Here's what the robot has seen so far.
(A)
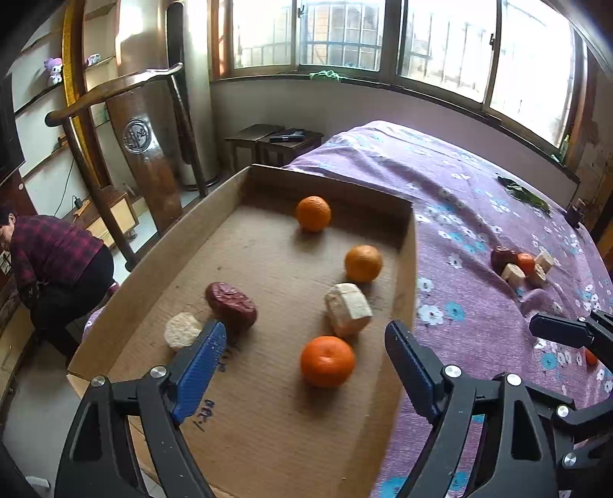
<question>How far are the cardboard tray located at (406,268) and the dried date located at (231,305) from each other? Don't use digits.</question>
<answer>six inches</answer>
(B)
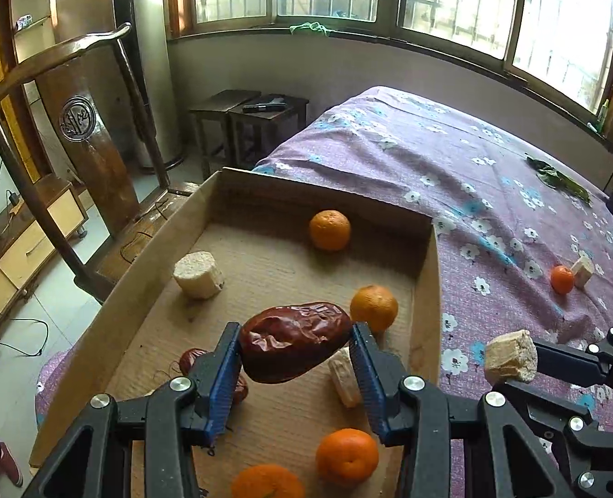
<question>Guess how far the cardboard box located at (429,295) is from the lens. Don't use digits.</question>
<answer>eight inches</answer>
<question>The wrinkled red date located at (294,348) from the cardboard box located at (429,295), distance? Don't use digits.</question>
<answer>five inches</answer>
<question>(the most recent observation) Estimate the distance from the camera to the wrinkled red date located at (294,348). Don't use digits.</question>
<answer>four inches</answer>
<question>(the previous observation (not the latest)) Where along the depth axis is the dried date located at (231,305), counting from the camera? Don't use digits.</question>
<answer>six inches</answer>
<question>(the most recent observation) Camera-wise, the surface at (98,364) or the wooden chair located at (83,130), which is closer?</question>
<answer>the surface at (98,364)</answer>
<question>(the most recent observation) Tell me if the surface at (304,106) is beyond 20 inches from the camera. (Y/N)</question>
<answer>Y</answer>
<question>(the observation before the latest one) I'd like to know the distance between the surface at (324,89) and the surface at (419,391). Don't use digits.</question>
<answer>sixty-two inches</answer>
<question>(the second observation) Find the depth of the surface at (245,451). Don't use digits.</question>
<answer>five inches</answer>
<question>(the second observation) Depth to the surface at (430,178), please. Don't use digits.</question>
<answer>fourteen inches</answer>
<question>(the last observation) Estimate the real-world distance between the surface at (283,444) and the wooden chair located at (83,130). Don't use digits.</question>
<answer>twenty-seven inches</answer>
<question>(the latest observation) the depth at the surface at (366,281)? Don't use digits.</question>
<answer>nine inches</answer>
